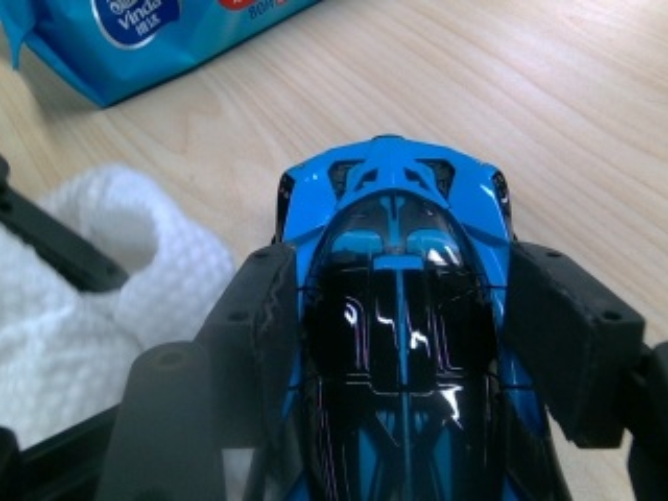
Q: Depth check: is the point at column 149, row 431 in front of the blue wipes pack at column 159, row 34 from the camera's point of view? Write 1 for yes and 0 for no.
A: 1
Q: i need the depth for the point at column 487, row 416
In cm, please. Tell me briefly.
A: The point at column 487, row 416 sits 8.2 centimeters from the camera.
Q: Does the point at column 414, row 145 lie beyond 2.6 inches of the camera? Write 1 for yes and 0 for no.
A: 1
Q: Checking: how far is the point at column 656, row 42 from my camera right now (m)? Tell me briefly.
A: The camera sees the point at column 656, row 42 at a depth of 0.192 meters.
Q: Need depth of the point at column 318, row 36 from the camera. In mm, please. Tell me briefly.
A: The point at column 318, row 36 appears at a camera distance of 214 millimeters.
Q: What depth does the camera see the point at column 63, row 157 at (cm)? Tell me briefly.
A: The point at column 63, row 157 has a depth from the camera of 18.5 centimeters.
